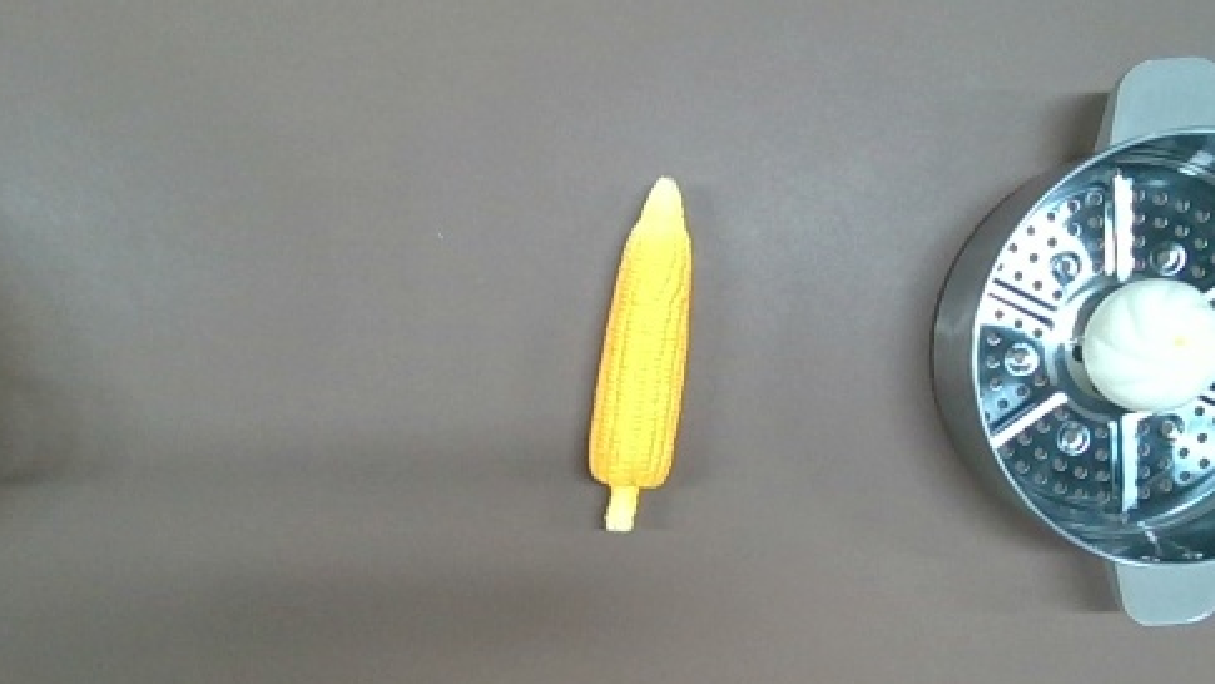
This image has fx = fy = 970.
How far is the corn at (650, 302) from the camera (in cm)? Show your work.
True span ≈ 20.7 cm
Edges: (620, 528), (667, 178)
Span in pixels = √((667 - 620)² + (528 - 178)²) = 353 px
Distance = focal length · true span / span in pixels = 970 · 20.7 / 353 = 56.9 cm
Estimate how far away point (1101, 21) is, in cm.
56.5
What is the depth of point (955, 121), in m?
0.57
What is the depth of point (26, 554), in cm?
61.2
